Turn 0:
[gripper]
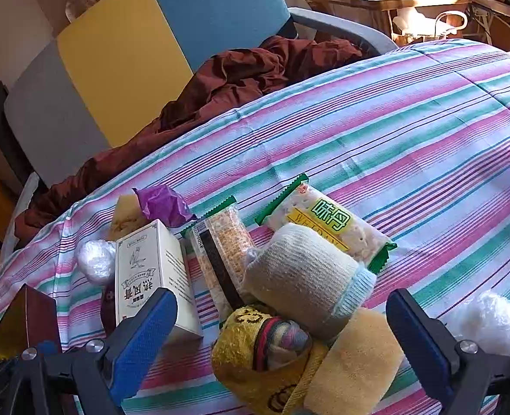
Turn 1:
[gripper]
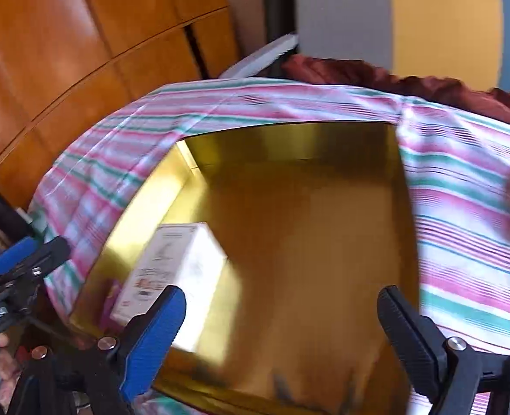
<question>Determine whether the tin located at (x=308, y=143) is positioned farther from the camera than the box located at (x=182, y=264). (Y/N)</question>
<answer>Y.</answer>
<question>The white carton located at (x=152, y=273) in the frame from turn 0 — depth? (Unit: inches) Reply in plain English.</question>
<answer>The range from the camera to the white carton located at (x=152, y=273) in the frame from turn 0 is 7.4 inches.</answer>
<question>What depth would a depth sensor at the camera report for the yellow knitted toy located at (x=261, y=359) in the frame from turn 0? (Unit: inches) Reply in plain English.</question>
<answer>From where the picture was taken, the yellow knitted toy located at (x=261, y=359) in the frame from turn 0 is about 5.2 inches away.</answer>
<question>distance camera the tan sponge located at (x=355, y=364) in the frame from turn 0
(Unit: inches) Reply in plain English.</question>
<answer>The tan sponge located at (x=355, y=364) in the frame from turn 0 sits 4.1 inches from the camera.</answer>
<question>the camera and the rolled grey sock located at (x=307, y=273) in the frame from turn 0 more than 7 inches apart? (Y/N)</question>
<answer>N.</answer>
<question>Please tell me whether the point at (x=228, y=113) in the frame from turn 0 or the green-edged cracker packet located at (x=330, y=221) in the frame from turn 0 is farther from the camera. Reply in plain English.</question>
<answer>For the point at (x=228, y=113) in the frame from turn 0 versus the green-edged cracker packet located at (x=330, y=221) in the frame from turn 0, the deeper object is the point at (x=228, y=113) in the frame from turn 0.</answer>
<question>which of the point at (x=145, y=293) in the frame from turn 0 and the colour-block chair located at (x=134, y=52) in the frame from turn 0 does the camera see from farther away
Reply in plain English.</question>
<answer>Of the point at (x=145, y=293) in the frame from turn 0 and the colour-block chair located at (x=134, y=52) in the frame from turn 0, the one farther from the camera is the colour-block chair located at (x=134, y=52) in the frame from turn 0.</answer>
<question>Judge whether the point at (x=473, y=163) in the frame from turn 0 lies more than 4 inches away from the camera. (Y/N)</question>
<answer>Y.</answer>
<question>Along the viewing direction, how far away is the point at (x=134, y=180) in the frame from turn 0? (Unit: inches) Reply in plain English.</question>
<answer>The depth of the point at (x=134, y=180) in the frame from turn 0 is 14.6 inches.</answer>
